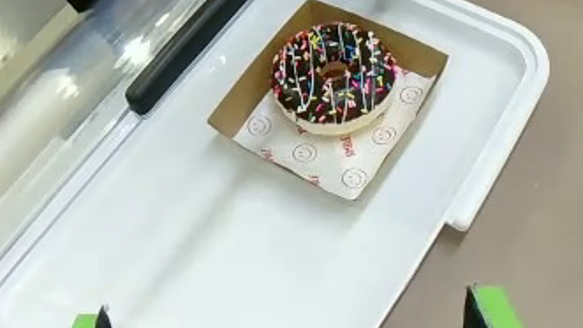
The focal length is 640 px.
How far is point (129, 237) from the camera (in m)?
0.465
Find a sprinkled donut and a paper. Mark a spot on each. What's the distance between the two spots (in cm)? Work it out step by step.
Sprinkled donut: at (332, 74), depth: about 48.8 cm
Paper: at (340, 164), depth: about 46.3 cm
Difference in the image plane: about 6.7 cm
Depth difference = 48.8 - 46.3 = 2.5 cm
Distance = sqrt(difference in the image plane^2 + depth difference^2) = sqrt(6.7^2 + 2.5^2) = 7.2 cm
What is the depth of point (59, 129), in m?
0.298
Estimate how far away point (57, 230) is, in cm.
47.7
